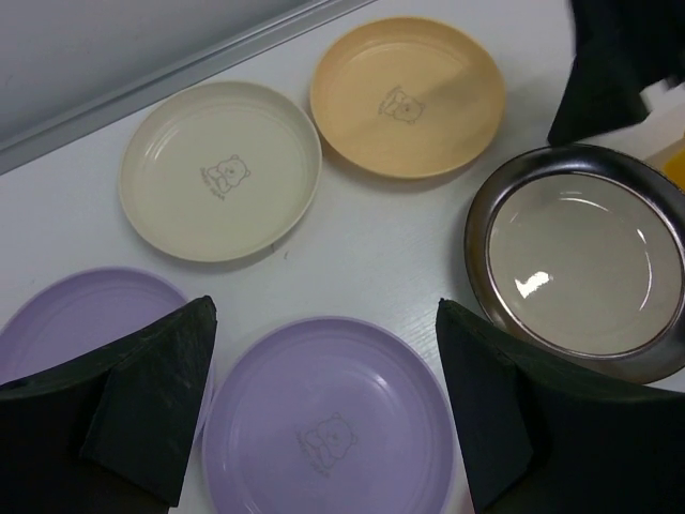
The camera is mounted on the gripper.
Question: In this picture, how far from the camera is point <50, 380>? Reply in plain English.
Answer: The z-distance from the camera to point <50, 380> is 7.6 centimeters.

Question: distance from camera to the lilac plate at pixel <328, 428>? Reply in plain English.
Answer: In this image, the depth of the lilac plate at pixel <328, 428> is roughly 35.0 centimeters.

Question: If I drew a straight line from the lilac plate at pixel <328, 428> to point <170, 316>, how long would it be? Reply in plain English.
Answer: A straight line from the lilac plate at pixel <328, 428> to point <170, 316> would be 26.5 centimeters long.

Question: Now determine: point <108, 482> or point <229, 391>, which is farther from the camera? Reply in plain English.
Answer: Comparing how far point <108, 482> and point <229, 391> are from the camera, the farther is point <229, 391>.

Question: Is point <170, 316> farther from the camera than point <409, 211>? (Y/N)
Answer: N

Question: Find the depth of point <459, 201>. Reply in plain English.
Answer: By my estimate, point <459, 201> is 41.5 centimeters from the camera.

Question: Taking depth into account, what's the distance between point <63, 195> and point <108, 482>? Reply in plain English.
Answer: A straight line from point <63, 195> to point <108, 482> would be 43.7 centimeters long.

